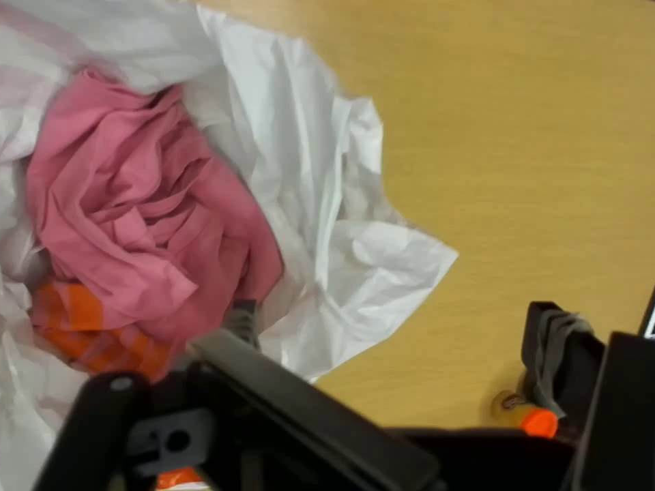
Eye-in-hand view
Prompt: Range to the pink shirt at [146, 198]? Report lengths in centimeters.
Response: 33.6 centimeters

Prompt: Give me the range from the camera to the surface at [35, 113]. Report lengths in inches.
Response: 11.4 inches

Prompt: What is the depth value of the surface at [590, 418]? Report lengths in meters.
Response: 0.093 meters

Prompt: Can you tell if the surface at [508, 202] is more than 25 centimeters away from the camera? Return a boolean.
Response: true

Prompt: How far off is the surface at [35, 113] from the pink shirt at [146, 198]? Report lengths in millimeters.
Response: 83 millimeters

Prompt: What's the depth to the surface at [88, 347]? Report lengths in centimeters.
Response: 33.2 centimeters

